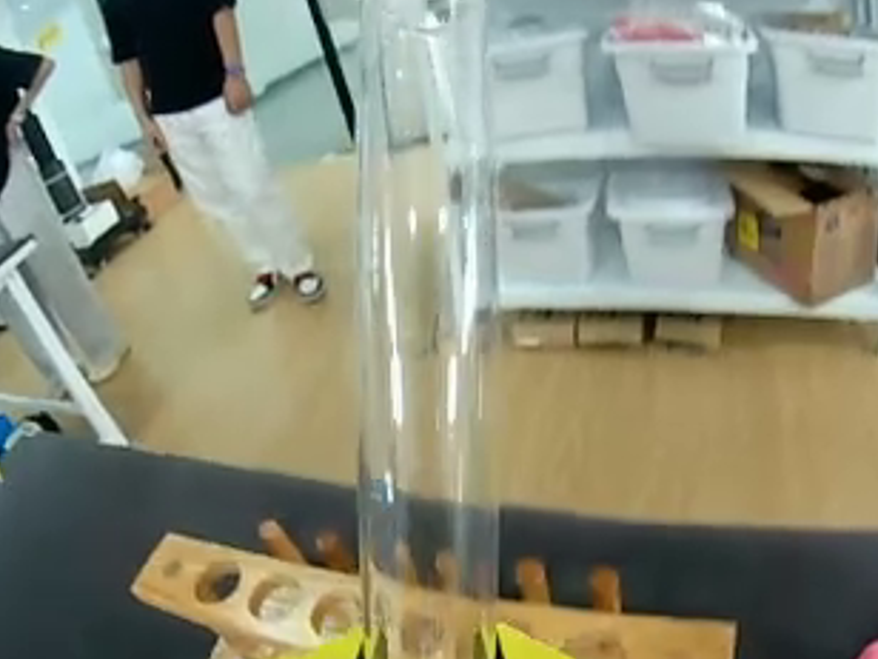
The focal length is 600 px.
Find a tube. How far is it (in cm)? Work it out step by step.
Pixel: (423, 164)
Endpoints: (360, 483), (491, 483)
Apparent size = 491 - 360 = 131 px
Real size ≈ 2.3 cm
Distance from the camera = focal length × real size / apparent size = 600 × 2.3 / 131 = 10.5 cm
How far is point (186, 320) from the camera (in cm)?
234.1
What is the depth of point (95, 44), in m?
3.144
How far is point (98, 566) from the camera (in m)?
0.364
